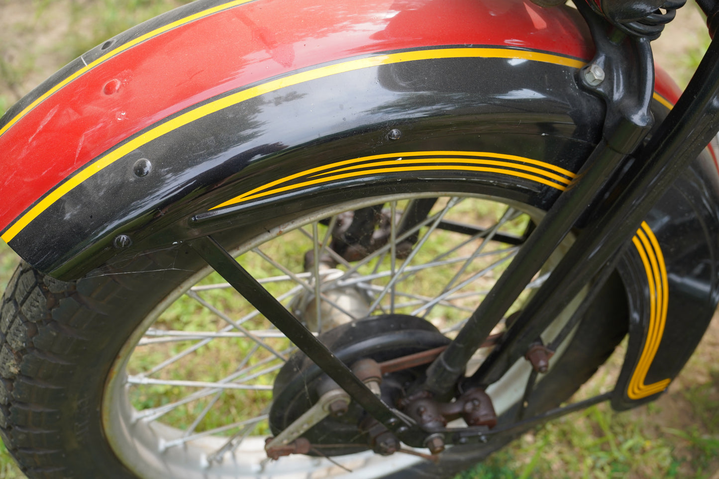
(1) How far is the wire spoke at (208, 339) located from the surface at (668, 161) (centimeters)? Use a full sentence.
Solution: A straight line from the wire spoke at (208, 339) to the surface at (668, 161) would be 51.4 centimeters long.
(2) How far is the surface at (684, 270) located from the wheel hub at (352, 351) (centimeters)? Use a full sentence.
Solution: A straight line from the surface at (684, 270) to the wheel hub at (352, 351) would be 32.0 centimeters long.
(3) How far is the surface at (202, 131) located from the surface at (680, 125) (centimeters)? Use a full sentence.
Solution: A straight line from the surface at (202, 131) to the surface at (680, 125) would be 37.2 centimeters long.
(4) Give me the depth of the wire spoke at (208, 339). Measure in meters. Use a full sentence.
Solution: The camera is separated from the wire spoke at (208, 339) by 1.050 meters.
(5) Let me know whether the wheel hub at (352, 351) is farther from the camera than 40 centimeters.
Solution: yes
